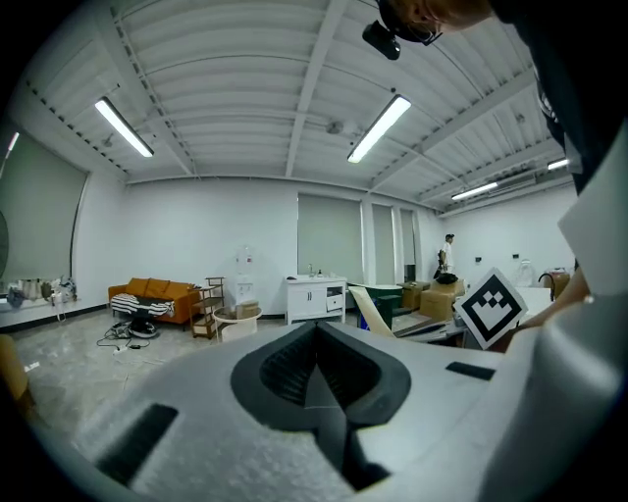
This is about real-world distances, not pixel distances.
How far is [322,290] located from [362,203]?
7.755 feet

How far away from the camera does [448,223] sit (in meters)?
3.992

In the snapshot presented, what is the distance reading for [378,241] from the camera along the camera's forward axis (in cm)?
348.6

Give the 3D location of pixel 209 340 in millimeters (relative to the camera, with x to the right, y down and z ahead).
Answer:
(-1419, 1236, 1563)

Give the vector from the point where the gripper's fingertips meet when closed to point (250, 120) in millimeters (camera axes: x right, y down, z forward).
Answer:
(-884, -1839, 1441)

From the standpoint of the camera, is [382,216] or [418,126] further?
[382,216]

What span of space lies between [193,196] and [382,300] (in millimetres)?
3569

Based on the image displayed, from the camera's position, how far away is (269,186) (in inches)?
113.50

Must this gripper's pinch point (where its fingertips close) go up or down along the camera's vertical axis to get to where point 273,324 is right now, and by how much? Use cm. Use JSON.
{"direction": "down", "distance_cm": 124.8}

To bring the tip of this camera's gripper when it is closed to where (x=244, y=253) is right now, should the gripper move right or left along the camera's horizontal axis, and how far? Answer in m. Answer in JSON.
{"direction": "left", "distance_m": 1.131}

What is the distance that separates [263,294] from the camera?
2.653 metres

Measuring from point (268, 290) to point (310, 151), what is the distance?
2.656 m

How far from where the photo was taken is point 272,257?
277.3 cm

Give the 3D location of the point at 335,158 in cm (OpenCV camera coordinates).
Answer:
(38.3, -170.3, 248.3)

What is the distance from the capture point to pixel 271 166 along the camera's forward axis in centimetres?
269.1

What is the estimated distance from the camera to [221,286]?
2358 mm

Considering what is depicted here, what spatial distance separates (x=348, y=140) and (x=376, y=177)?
4.410 feet

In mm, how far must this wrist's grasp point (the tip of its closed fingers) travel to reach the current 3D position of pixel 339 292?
2580

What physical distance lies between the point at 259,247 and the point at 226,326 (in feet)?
4.886

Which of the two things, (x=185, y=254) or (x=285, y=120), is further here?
(x=185, y=254)

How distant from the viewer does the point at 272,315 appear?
2.651 metres

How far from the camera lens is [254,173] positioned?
8.624ft

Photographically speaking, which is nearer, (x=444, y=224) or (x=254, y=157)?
(x=254, y=157)

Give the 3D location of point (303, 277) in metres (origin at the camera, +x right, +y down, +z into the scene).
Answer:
(-0.201, 0.529, 2.714)

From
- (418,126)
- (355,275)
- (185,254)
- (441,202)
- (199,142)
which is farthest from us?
(441,202)

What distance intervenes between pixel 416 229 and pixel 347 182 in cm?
252.6

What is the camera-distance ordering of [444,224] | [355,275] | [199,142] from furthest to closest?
1. [444,224]
2. [355,275]
3. [199,142]
